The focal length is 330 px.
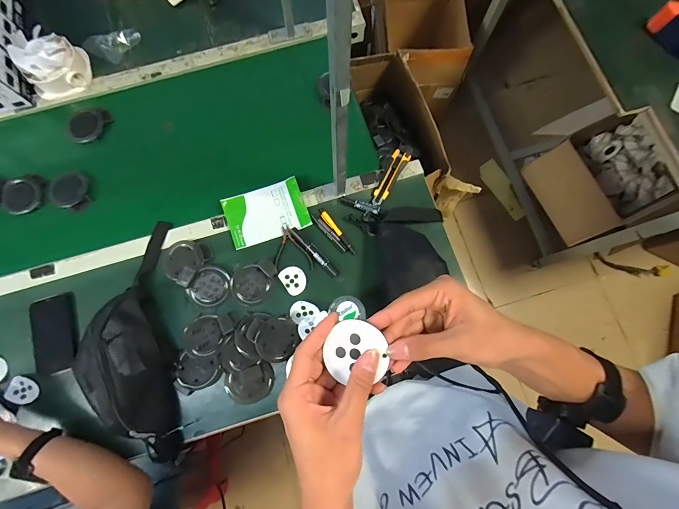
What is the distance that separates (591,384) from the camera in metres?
0.327

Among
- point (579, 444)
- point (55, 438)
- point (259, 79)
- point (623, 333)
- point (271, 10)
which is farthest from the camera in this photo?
point (623, 333)

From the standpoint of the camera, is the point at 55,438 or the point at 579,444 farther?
the point at 55,438

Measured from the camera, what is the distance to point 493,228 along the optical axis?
1521 mm

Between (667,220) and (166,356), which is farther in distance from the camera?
(667,220)

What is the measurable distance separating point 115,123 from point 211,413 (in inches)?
27.73

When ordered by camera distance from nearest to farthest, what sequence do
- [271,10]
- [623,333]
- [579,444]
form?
[579,444]
[271,10]
[623,333]

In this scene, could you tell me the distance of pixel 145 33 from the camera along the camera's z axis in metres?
0.850

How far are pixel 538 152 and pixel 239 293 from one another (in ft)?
4.860

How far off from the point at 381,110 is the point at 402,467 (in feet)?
3.511

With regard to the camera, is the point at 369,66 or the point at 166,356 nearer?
the point at 166,356

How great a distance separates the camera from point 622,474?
27.7 cm

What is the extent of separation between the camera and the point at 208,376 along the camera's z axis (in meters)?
0.655

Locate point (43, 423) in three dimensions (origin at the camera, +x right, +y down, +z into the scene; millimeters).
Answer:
(-603, 344, 672)

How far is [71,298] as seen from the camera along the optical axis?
70.7cm

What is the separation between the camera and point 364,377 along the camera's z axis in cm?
28.5

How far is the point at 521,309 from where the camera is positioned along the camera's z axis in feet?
4.730

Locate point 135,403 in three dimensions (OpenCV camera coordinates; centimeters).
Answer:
(-36.7, 26.8, 59.4)

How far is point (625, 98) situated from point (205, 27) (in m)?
1.108

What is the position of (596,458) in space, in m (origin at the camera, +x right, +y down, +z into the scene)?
(0.244, 0.193, 0.312)

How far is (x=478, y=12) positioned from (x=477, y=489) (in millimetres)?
1715

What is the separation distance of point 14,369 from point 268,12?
101.1 centimetres

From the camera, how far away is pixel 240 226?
731mm
